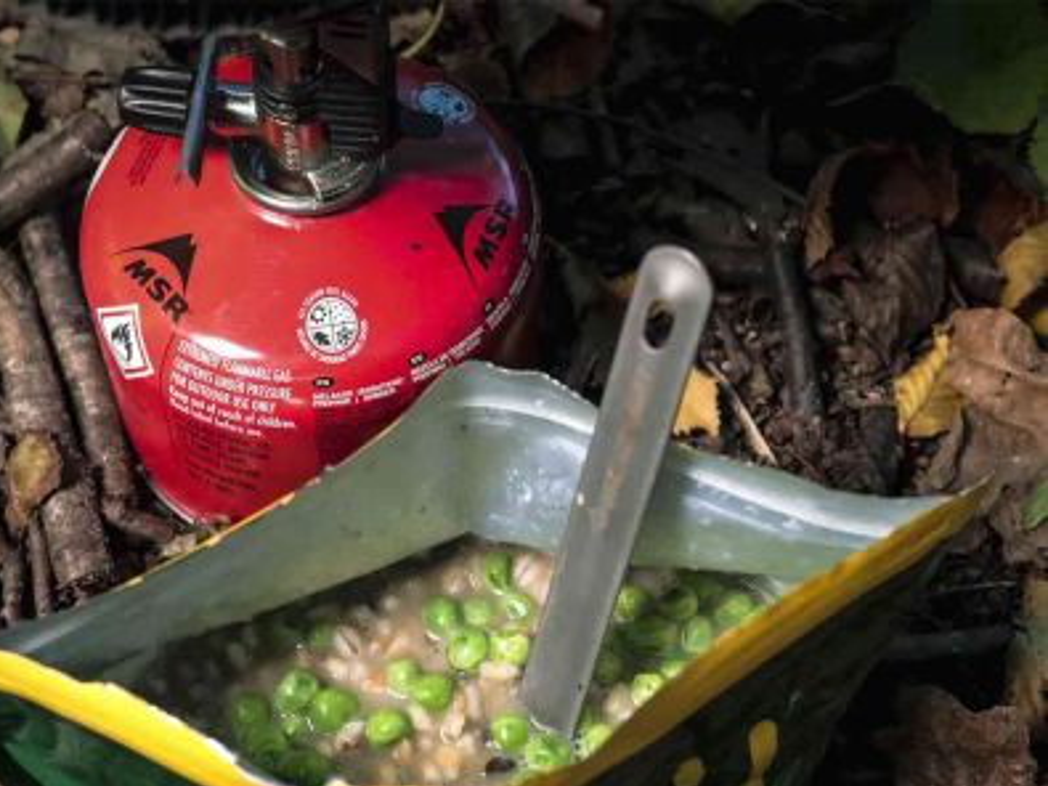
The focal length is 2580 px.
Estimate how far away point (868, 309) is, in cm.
63.8
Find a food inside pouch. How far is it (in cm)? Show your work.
Position in the image: (431, 667)
Edge pixels: (149, 699), (765, 604)
Size in pixels = √((765 − 149)² + (699 − 604)²) = 623 px
Actual size ≈ 12.4 cm
Distance = focal length × actual size ÷ size in pixels = 2580 × 12.4 ÷ 623 = 51.4 cm
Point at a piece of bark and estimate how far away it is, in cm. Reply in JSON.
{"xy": [41, 418], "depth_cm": 60.2}
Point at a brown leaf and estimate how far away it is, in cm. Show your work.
Position in the image: (879, 192)
Edge pixels: (807, 213), (953, 171)
Size in pixels = √((953 − 807)² + (213 − 171)²) = 152 px
Actual size ≈ 3.8 cm
Distance = focal length × actual size ÷ size in pixels = 2580 × 3.8 ÷ 152 = 64.5 cm
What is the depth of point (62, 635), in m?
0.47
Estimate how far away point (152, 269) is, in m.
0.55
